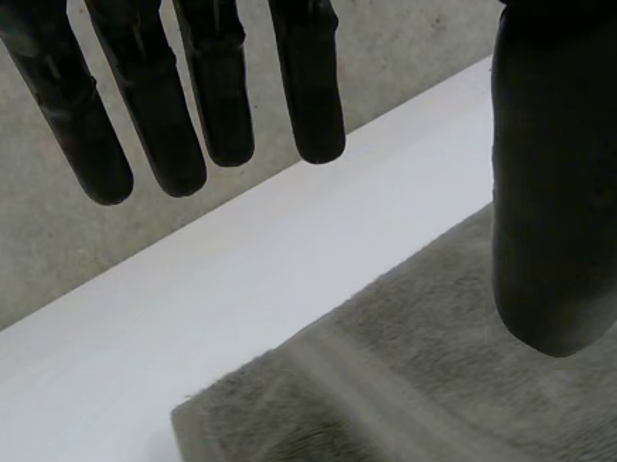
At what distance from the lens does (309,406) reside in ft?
0.978

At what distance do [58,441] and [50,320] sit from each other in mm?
251

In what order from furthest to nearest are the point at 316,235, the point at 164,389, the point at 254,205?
the point at 254,205
the point at 316,235
the point at 164,389

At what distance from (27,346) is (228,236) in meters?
0.229

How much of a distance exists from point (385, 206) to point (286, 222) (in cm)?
11.2

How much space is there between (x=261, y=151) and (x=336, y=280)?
0.340 m

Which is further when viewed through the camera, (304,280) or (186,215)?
(186,215)

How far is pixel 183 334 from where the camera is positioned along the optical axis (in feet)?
1.417

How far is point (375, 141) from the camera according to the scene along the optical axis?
0.676 m

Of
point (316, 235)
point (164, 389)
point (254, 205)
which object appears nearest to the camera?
point (164, 389)

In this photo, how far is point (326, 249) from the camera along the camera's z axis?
464 millimetres

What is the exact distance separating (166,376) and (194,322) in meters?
0.064

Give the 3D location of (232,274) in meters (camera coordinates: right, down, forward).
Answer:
(-0.068, 0.040, 0.498)

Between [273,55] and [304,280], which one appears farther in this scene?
[273,55]

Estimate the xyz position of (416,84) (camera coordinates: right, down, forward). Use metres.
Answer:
(0.151, -0.205, 0.790)

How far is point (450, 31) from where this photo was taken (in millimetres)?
796

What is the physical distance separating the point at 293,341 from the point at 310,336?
12 mm

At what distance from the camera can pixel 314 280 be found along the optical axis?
0.424 m

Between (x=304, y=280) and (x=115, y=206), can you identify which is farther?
(x=115, y=206)

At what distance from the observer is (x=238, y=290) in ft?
1.521

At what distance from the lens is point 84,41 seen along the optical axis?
0.602 metres

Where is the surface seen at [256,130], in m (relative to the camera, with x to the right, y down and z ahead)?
(-0.065, -0.125, 0.705)

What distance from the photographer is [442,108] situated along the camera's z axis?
686 millimetres
